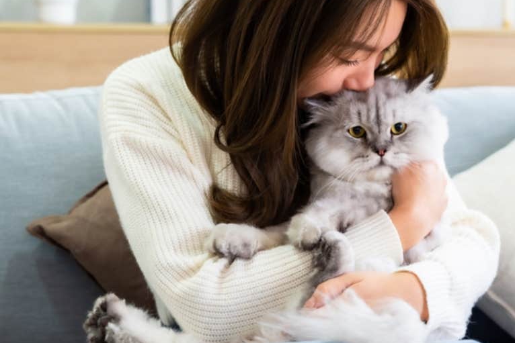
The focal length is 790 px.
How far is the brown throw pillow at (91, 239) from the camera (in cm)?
153.6
